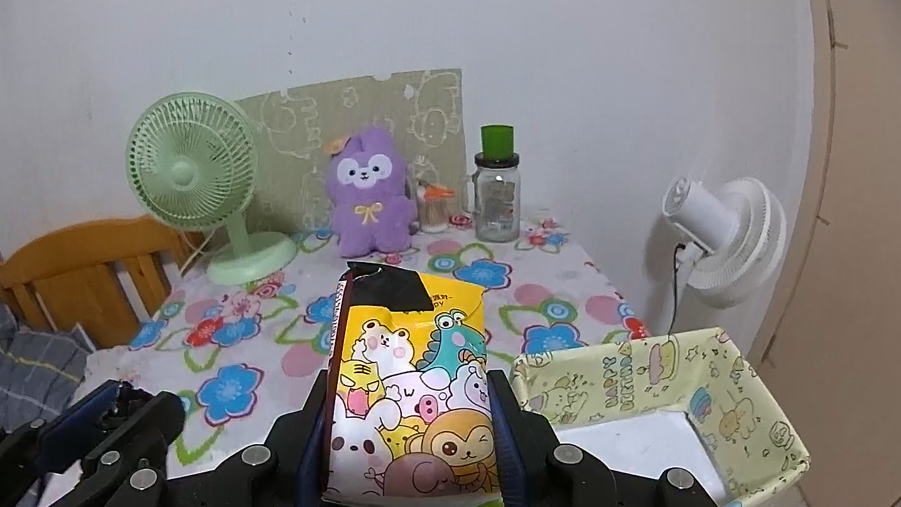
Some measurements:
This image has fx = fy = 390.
[request] Poking the white floor fan so it moves toward the image's vertical centre line: right or left side?
[reply] Right.
[request] Turned upside down by a half turn, would the image show the white floor fan in its right half?
[reply] No.
[request] In the sentence 'the cartoon tissue pack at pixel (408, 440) is ___ than the purple plush toy', which word makes the sentence false, bigger or smaller?
[reply] Bigger.
[request] If this image loads line by line from the bottom up, which of the purple plush toy or the cartoon tissue pack appears on screen first?
[reply] The cartoon tissue pack.
[request] On a crowded shelf, which would be easier to squeeze into a gap, the cartoon tissue pack or the purple plush toy?
[reply] The cartoon tissue pack.
